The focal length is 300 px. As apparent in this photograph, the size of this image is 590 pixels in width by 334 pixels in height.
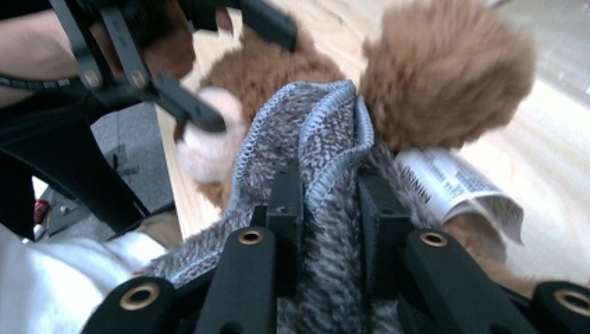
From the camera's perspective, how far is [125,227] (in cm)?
54.3

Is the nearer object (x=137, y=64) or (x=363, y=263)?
(x=363, y=263)

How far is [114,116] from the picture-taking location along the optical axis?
65.23 inches

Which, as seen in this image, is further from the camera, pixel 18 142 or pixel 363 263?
pixel 18 142

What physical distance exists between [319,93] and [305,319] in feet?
0.303

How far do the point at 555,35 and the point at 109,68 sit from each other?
0.371 meters

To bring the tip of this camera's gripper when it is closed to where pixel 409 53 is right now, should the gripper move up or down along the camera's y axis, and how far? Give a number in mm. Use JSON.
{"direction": "up", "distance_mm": 48}

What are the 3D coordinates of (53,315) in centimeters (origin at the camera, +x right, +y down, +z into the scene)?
(-19.8, 12.2, 24.6)

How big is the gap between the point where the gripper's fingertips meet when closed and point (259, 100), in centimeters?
8.3

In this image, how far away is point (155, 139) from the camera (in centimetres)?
144.3

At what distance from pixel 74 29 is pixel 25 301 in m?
0.231

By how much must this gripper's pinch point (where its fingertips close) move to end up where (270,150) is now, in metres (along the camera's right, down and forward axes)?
(-0.018, -0.013, 0.007)

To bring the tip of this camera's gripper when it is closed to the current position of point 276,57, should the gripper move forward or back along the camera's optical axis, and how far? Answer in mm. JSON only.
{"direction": "forward", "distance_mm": 73}

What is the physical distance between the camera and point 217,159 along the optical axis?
0.174m

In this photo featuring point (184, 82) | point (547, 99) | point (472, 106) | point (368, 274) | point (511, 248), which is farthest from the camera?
point (184, 82)

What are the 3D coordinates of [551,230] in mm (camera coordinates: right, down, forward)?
(162, 40, 189)

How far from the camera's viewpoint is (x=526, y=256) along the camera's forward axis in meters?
0.185

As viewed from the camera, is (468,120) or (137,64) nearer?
(468,120)

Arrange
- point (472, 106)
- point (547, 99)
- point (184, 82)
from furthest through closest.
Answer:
point (184, 82) → point (547, 99) → point (472, 106)

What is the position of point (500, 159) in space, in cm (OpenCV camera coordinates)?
(15.4, -0.6, 22.6)

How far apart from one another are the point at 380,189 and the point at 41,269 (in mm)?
330

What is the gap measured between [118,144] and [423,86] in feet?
5.471

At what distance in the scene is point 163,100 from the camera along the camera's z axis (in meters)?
0.160

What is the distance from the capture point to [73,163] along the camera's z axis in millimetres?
416

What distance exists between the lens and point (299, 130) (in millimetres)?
117

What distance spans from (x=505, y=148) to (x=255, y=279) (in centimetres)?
24.5

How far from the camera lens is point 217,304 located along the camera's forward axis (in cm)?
5.0
